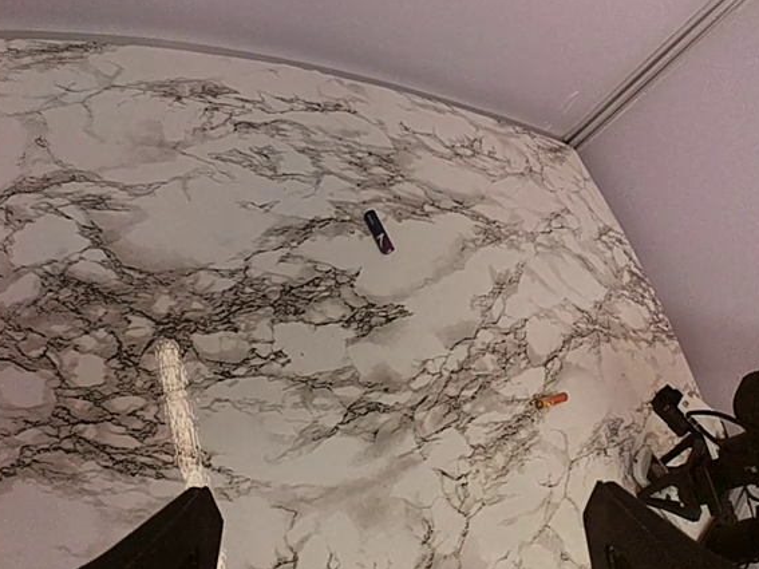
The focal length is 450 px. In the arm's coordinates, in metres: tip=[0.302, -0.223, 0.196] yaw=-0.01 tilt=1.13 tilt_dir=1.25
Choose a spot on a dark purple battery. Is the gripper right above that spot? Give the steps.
Dark purple battery: pixel (384, 245)
Going straight down, the gripper lands at: (231, 535)
Error right in the picture ≈ 0.097 m
Error up in the picture ≈ 0.250 m
Picture right, in the arm's axes = (cos(yaw), sin(yaw)) = (cos(-0.01), sin(-0.01)) = (1.000, -0.010)
Picture up, in the arm's axes = (-sin(yaw), cos(yaw)) = (0.010, 1.000)
Move = error right × picture right + error up × picture up = 0.097 × (1.000, -0.010) + 0.250 × (0.010, 1.000) = (0.100, 0.249) m
Goal = tip + move = (0.302, -0.223) + (0.100, 0.249) = (0.402, 0.026) m
Length of the move = √(0.100² + 0.249²) = 0.268 m
Lined up (within 0.02 m)? 0.268 ≥ 0.02, so no
